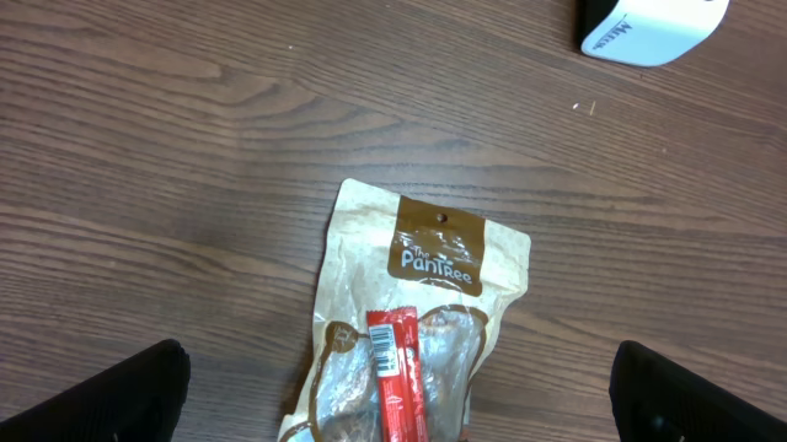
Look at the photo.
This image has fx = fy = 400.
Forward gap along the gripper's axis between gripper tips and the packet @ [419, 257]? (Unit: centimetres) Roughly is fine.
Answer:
17
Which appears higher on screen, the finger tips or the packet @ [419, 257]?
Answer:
the packet @ [419, 257]
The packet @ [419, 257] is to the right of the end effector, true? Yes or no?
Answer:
yes
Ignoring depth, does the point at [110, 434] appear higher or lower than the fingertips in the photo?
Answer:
lower
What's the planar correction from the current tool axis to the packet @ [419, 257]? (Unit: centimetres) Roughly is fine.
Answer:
2 to the right, 7 down
